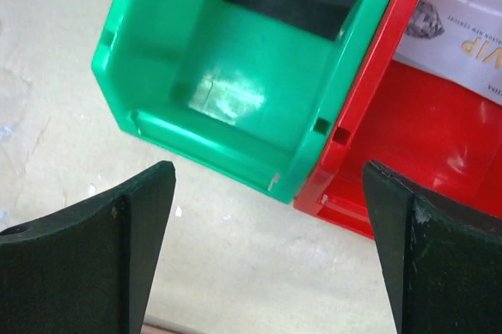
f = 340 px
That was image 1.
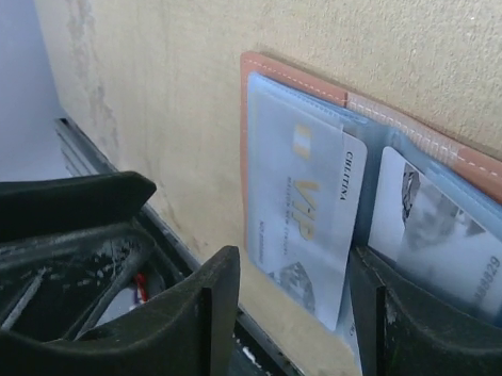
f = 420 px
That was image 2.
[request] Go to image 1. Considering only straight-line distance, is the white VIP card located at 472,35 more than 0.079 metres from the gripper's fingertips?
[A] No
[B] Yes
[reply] [B] Yes
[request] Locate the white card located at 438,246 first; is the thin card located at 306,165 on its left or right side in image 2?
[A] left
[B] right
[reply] [A] left
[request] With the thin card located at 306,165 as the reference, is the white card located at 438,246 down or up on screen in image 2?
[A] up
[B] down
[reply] [B] down
